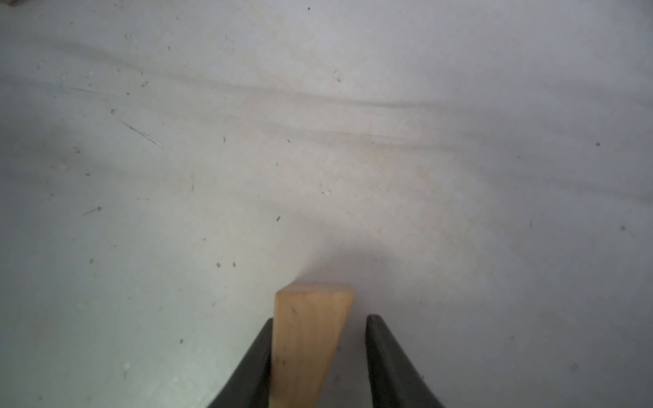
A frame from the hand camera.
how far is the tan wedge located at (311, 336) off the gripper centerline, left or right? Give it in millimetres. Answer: 4 left
